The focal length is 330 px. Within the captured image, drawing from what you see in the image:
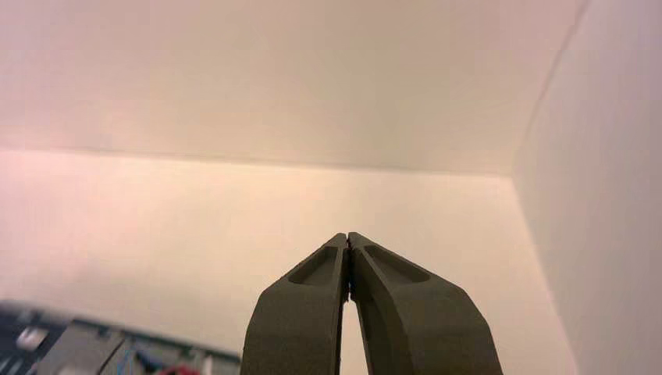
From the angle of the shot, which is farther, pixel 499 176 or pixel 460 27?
pixel 499 176

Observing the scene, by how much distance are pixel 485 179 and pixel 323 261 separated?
19.60 inches

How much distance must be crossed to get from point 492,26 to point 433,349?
1.330ft

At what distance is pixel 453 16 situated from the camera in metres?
0.373

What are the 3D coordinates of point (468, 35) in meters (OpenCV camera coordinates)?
(0.162, -0.174, 0.384)

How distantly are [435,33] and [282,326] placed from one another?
406mm

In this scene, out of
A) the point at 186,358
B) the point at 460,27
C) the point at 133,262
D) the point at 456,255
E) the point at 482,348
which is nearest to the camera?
the point at 482,348

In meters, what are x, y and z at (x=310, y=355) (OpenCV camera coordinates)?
(-0.004, 0.036, 0.069)

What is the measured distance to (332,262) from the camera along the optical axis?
0.105 meters

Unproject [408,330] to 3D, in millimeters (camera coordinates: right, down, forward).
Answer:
(17, 31, 70)

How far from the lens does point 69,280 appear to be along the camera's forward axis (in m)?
0.495

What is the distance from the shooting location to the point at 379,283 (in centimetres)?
8.9

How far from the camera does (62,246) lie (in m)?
0.537

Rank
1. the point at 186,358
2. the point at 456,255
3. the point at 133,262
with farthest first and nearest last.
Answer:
the point at 133,262 → the point at 456,255 → the point at 186,358

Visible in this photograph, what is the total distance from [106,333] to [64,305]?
0.548 ft

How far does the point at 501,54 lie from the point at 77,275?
0.665 meters

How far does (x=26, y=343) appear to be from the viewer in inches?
13.84

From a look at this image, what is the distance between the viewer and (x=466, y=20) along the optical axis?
37.4cm

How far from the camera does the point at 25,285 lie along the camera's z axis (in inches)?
19.31

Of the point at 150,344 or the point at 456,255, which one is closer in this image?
the point at 150,344

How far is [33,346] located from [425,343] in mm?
457

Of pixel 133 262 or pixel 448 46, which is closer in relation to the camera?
pixel 448 46

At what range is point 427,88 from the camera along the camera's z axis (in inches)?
17.43
